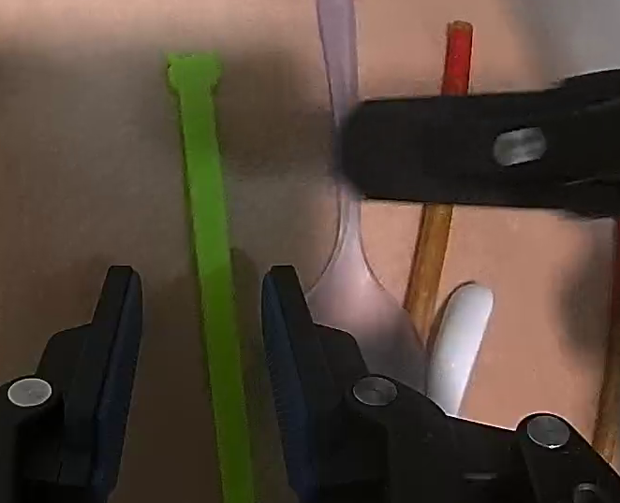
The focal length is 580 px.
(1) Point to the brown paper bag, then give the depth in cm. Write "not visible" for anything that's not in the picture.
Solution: not visible
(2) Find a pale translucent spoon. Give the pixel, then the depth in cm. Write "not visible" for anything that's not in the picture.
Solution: (336, 35), 16.3 centimetres
